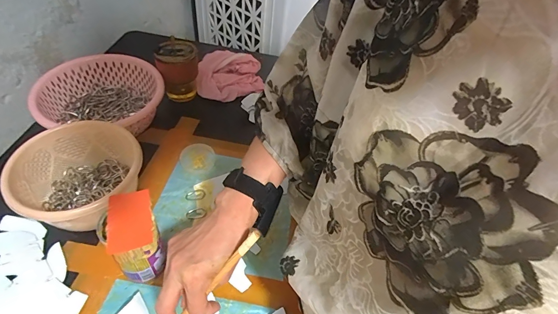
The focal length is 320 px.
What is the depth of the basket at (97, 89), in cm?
63.7
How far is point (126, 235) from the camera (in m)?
0.406
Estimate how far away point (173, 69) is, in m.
0.654
